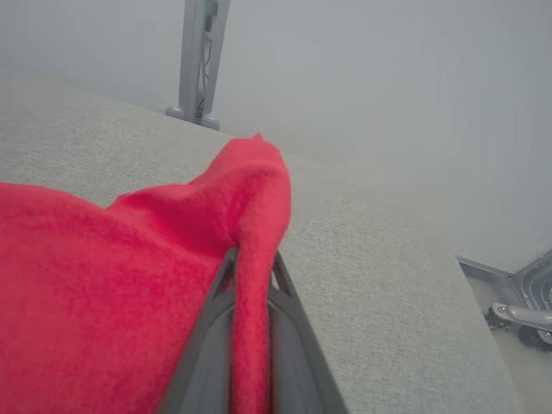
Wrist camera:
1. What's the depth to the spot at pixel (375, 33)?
about 50.2 cm
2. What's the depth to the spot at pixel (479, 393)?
about 19.1 cm
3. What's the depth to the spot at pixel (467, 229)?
about 72.9 cm
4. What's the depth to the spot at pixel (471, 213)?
about 70.0 cm
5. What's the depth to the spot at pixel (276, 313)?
about 7.2 cm
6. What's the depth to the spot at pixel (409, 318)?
about 21.3 cm
